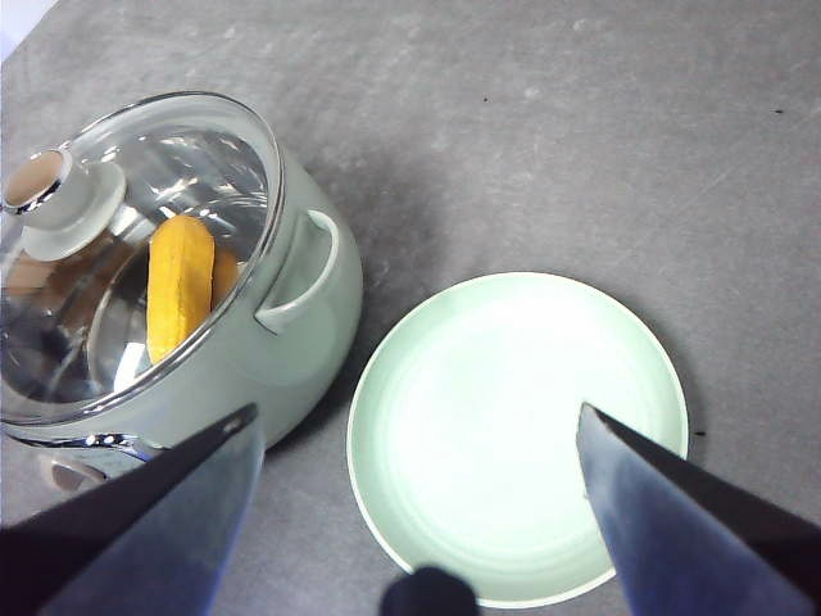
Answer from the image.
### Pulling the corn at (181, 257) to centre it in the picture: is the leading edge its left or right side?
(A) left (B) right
B

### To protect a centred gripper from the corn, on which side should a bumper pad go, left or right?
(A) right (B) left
B

